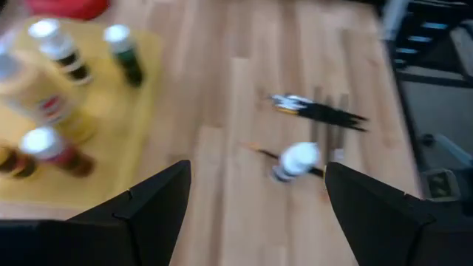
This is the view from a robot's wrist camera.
Which way do you shift the gripper sideways to widen the gap between it and the green bottle at [117, 32]?
A. left
B. right
Answer: B
is the large yellow bottle at [32, 94] within 7 in of the gripper fingertips, measured straight-line?
A. Yes
B. No
Answer: B
Is the straight-line separation between the white-capped bottle at [58, 47] and the gripper's fingertips at most 8 in?
A. No
B. Yes
Answer: A
In which vertical direction, as seen in the image, should the gripper move to get farther from the green bottle at [117, 32]?
A. up
B. down
Answer: B
